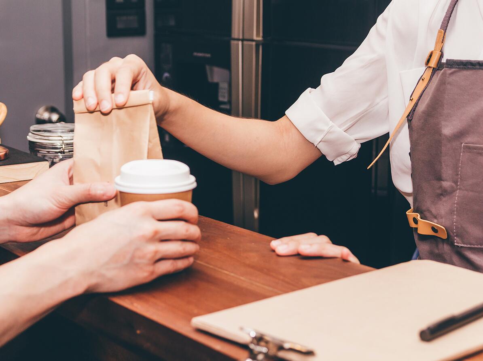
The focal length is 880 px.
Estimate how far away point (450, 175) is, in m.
1.23
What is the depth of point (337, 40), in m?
1.89
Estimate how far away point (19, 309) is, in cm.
94.2
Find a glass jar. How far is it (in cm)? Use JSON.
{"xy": [52, 141], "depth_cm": 149.3}
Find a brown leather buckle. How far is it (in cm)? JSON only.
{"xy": [425, 225], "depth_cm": 125.5}
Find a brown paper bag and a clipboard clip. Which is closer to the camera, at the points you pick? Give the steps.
Brown paper bag: at (112, 145), depth ≈ 106.9 cm
Clipboard clip: at (270, 346), depth ≈ 83.2 cm
Depths: 83.2 < 106.9
Closer: clipboard clip
